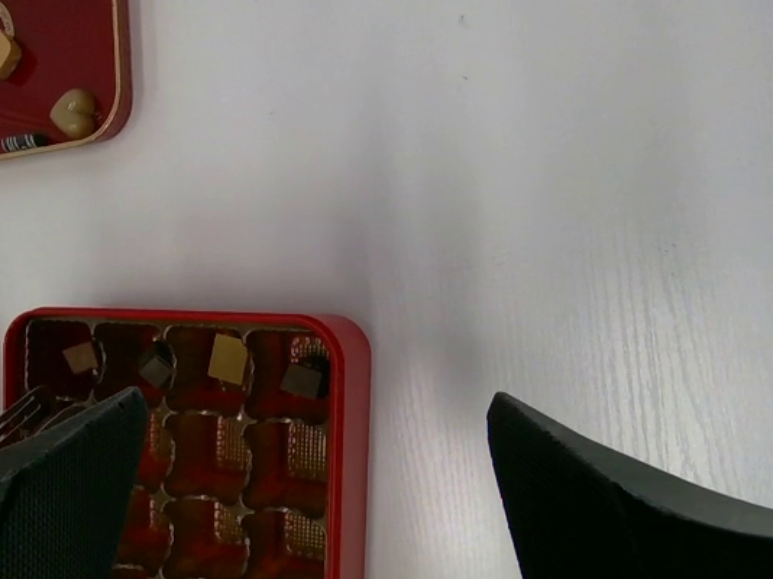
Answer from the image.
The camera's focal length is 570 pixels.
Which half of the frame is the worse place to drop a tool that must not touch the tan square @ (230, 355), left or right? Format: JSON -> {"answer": "left"}
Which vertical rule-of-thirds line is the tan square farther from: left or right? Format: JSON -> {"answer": "right"}
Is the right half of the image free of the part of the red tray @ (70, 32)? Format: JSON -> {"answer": "yes"}
